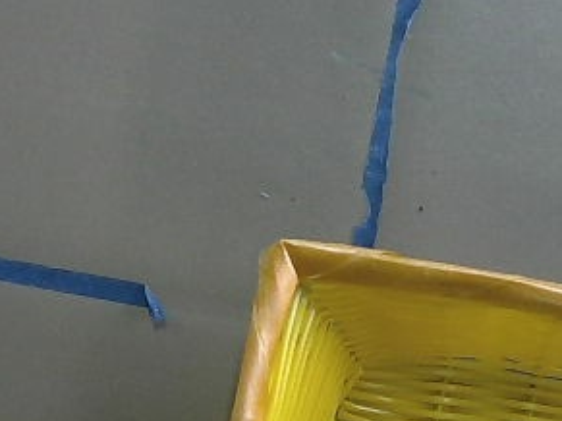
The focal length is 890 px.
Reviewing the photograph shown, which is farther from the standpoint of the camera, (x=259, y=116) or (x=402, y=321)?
(x=259, y=116)

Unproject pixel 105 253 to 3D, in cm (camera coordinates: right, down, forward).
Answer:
(-7.7, 1.9, 39.5)

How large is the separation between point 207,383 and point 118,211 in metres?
0.085

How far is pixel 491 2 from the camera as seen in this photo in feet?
1.287

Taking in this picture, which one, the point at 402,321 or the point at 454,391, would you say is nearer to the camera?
the point at 402,321

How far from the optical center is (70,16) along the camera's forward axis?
0.415 m

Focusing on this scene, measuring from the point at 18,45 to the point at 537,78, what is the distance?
233mm

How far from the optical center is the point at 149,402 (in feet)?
1.252

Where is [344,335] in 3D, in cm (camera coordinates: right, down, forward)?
(2.4, 4.8, 34.0)

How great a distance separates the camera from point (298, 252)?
1.023ft

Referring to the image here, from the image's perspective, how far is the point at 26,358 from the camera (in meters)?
0.392

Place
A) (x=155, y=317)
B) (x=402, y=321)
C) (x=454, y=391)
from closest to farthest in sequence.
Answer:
(x=402, y=321) < (x=454, y=391) < (x=155, y=317)

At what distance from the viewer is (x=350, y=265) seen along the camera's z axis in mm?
310

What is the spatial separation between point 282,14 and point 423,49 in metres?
0.065

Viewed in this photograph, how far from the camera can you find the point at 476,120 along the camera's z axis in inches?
15.13

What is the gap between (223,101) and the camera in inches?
15.74

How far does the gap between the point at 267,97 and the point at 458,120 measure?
84mm

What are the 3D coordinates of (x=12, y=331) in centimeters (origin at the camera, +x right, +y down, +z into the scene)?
(-11.7, 5.3, 39.5)

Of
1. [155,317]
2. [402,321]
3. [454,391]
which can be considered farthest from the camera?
[155,317]

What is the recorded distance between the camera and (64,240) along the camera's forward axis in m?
0.398

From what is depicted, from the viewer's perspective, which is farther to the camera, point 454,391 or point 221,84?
point 221,84

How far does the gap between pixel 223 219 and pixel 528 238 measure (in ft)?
0.430

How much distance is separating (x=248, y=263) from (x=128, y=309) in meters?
0.056
